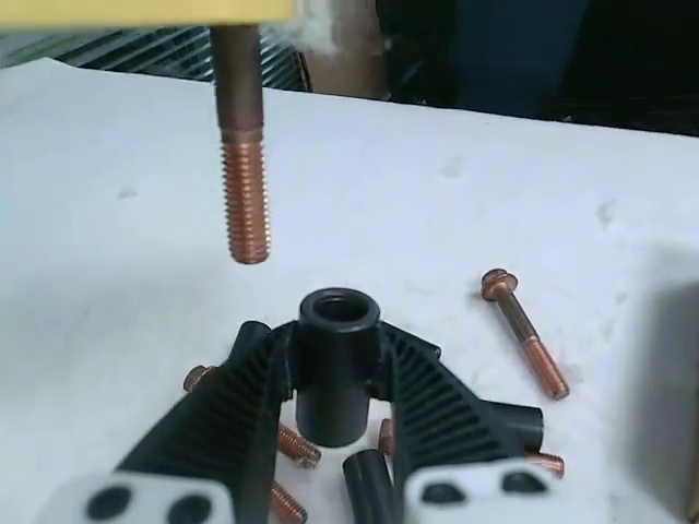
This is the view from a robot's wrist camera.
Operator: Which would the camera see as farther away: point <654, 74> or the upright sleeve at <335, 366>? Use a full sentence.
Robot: Comparing point <654, 74> with the upright sleeve at <335, 366>, the object at greater depth is point <654, 74>.
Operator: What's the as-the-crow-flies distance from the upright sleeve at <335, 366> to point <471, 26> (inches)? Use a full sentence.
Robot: The distance separating the upright sleeve at <335, 366> and point <471, 26> is roughly 16.1 in.
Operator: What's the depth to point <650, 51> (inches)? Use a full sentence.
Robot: The depth of point <650, 51> is 19.9 in.
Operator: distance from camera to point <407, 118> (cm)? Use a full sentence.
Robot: In this image, the depth of point <407, 118> is roughly 44.1 cm.
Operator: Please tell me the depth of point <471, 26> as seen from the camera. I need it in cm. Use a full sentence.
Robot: The estimated depth of point <471, 26> from the camera is 44.0 cm.
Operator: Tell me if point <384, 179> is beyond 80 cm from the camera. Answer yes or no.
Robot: No.
